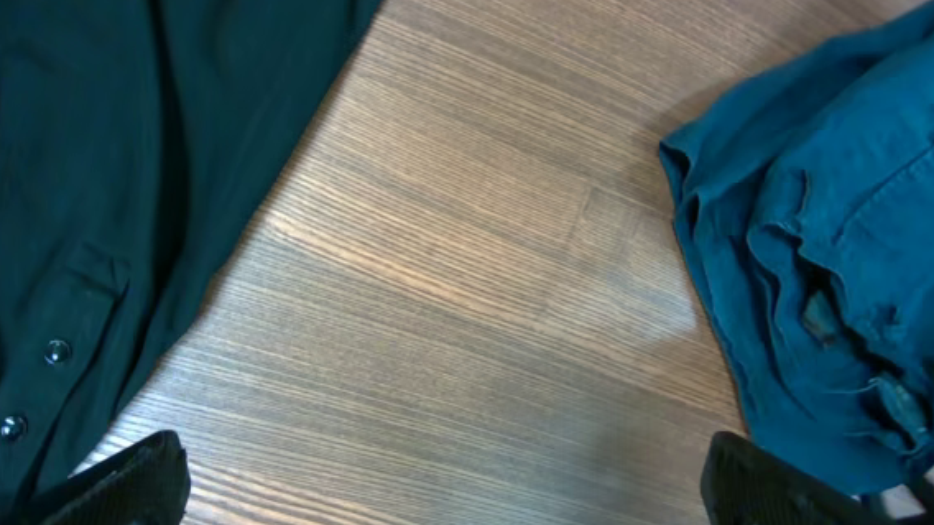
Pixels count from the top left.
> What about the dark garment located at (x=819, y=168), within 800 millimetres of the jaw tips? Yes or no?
yes
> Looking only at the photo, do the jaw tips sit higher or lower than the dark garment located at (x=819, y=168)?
lower
